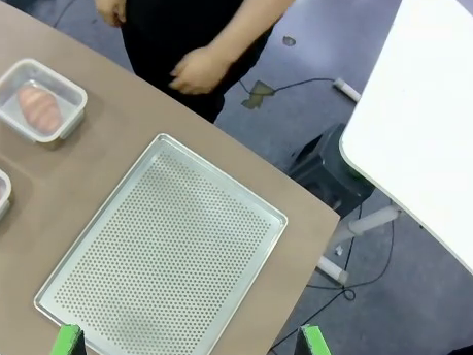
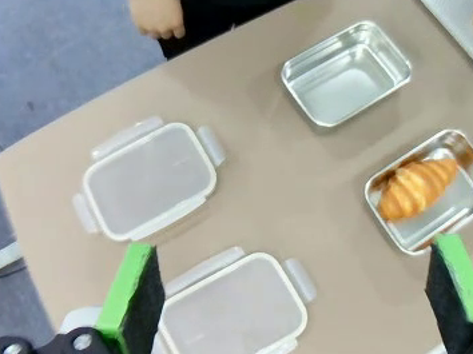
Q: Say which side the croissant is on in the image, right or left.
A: Right
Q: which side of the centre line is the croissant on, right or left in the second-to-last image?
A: Left
